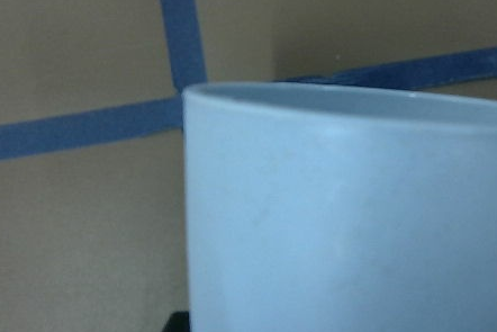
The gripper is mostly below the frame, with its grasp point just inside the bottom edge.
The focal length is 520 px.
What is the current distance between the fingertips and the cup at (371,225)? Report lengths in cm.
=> 8.0
